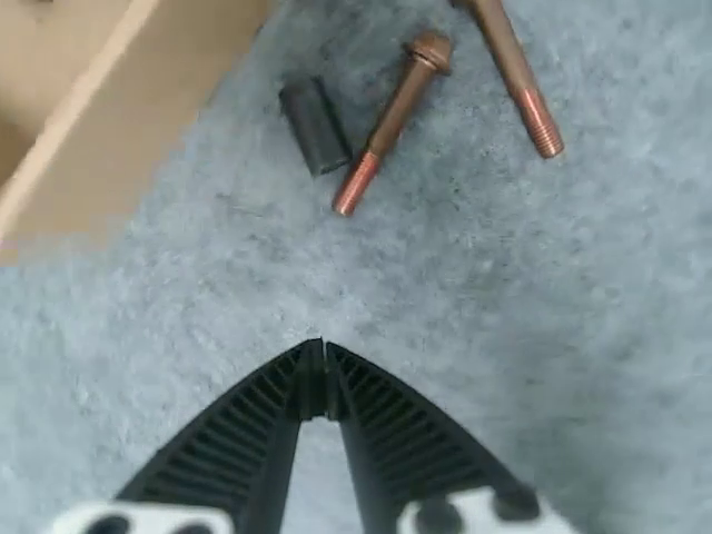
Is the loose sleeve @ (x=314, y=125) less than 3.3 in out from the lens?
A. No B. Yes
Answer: A
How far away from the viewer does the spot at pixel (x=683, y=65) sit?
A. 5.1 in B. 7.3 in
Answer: B
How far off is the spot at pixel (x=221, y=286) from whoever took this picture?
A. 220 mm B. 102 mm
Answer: A
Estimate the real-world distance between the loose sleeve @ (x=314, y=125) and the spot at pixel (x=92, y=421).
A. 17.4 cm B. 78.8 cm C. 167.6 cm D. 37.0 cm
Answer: A
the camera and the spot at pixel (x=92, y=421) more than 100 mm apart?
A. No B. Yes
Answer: B
